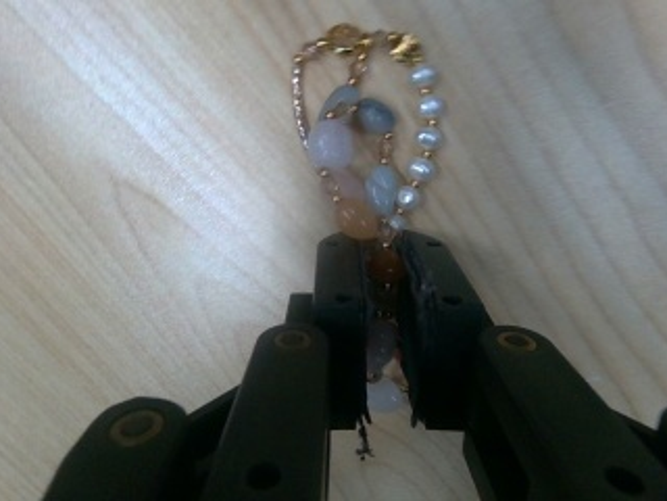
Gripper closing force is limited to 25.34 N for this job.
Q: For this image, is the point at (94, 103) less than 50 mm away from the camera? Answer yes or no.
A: No.
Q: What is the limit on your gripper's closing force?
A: 25.34 N
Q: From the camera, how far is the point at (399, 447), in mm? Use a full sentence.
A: The point at (399, 447) lies at roughly 125 mm from the camera.
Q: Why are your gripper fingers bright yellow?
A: They aren't yellow; they are a dark, nearly black colour.
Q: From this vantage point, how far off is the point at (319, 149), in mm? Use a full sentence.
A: The point at (319, 149) has a depth from the camera of 105 mm.
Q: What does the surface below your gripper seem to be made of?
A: It seems to be light wood or a wood-look laminate.
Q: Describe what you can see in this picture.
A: Two dark gripper fingers are closed around a piece of beaded jewelry with pearly, pastel and gold-coloured beads, above a pale wood-grain surface.
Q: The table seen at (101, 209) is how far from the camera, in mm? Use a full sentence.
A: The camera is separated from the table seen at (101, 209) by 112 mm.
